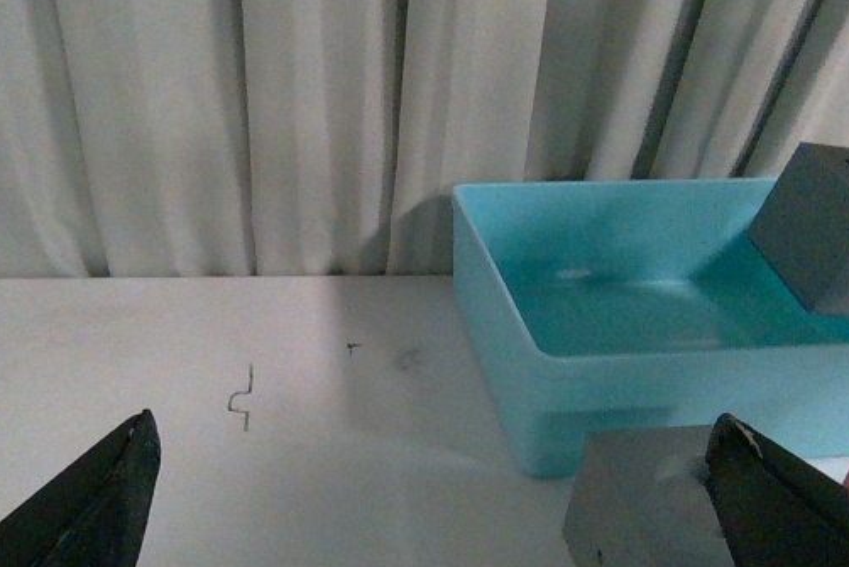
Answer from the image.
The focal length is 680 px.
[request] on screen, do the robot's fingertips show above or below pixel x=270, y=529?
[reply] Above.
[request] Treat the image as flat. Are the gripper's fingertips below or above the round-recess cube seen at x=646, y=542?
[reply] Above.
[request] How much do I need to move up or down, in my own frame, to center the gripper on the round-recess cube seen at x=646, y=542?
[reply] Down 17.5 cm.
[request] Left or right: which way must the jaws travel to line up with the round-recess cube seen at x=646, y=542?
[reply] Right.
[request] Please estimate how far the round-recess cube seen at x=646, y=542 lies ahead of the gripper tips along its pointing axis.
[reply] 11.8 cm.
